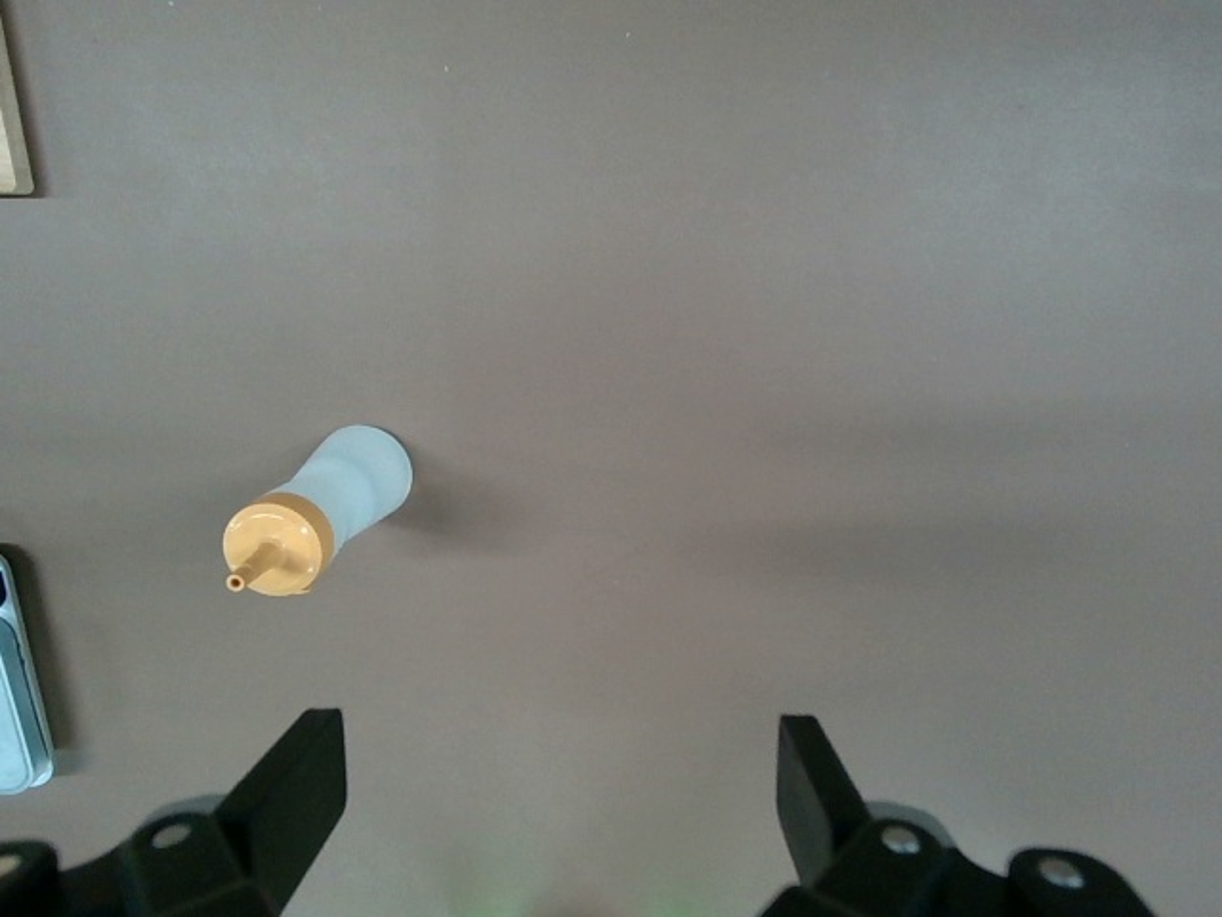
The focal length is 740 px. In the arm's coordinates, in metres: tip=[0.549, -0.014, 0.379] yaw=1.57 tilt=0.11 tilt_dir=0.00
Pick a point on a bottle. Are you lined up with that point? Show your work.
Bottle: pixel (281, 539)
Spot straight below the gripper: (594, 424)
Error right in the image ≈ -0.161 m
Error up in the image ≈ -0.030 m
Image right, in the arm's axes = (cos(yaw), sin(yaw)) = (cos(1.57), sin(1.57)) = (0.001, 1.000)
Image up, in the arm's axes = (-sin(yaw), cos(yaw)) = (-1.000, 0.001)
Move = error right × image right + error up × image up = -0.161 × (0.001, 1.000) + (-0.030) × (-1.000, 0.001) = (0.030, -0.161) m
New position = tip + move = (0.549, -0.014) + (0.030, -0.161) = (0.579, -0.175) m
Distance to move = √(0.030² + (-0.161)²) = 0.164 m
Lined up (within 0.02 m)? 0.164 ≥ 0.02, so no
